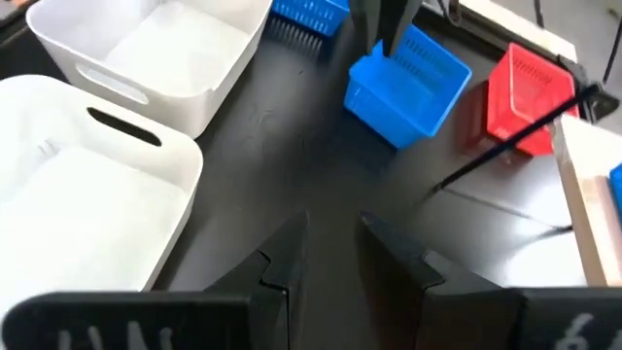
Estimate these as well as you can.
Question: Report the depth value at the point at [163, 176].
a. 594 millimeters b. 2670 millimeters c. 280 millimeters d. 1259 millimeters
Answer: c

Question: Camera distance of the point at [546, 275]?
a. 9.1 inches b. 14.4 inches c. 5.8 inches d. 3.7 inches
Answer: b

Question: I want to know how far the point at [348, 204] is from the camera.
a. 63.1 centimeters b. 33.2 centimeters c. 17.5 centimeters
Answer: b

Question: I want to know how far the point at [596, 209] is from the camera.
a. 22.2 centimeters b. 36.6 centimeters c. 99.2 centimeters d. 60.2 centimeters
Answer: a

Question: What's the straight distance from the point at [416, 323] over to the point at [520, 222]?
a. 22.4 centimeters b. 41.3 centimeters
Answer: b

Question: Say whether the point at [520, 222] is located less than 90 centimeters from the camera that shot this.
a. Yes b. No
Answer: a

